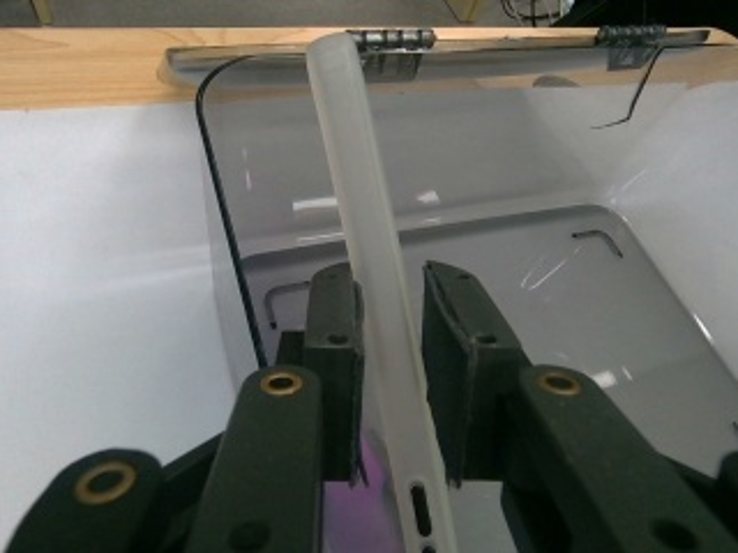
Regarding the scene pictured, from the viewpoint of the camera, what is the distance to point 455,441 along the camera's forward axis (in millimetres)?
82

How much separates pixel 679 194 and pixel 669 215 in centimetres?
1.1

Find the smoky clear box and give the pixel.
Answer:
(589, 300)

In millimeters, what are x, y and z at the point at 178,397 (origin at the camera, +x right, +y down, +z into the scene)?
(-70, 44, 179)

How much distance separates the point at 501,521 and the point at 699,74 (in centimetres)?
19.9

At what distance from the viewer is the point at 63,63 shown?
0.916 ft

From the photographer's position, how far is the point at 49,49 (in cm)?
28.3

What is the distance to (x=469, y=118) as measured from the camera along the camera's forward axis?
0.643 ft

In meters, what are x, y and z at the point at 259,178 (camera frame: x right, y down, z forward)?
(-0.042, -0.038, 0.191)

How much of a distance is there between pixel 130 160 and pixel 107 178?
1.5 cm

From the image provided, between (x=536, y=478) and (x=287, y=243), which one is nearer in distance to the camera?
(x=536, y=478)

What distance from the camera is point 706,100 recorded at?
226 millimetres

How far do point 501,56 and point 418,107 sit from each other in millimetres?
32

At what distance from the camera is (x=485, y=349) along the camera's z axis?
0.256 feet

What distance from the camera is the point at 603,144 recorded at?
0.244m

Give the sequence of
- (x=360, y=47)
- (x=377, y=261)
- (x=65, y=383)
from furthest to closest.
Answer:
(x=65, y=383), (x=360, y=47), (x=377, y=261)

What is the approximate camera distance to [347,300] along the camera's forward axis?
0.091 m

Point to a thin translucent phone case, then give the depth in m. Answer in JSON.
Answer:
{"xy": [370, 266], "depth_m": 0.099}

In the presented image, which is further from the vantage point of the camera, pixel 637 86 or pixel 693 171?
pixel 693 171
